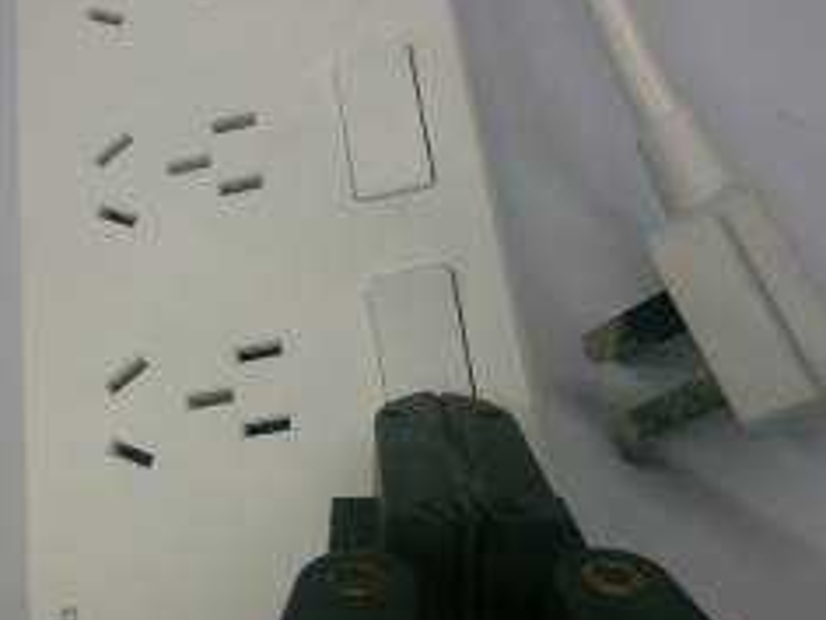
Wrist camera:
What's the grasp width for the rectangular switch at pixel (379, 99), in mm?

The rectangular switch at pixel (379, 99) measures 14 mm across.

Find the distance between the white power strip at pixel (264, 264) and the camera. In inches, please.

The distance between the lens and the white power strip at pixel (264, 264) is 5 in.

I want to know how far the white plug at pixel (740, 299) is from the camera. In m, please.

The distance between the lens and the white plug at pixel (740, 299) is 0.10 m.

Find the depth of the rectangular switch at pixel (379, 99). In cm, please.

The depth of the rectangular switch at pixel (379, 99) is 13 cm.

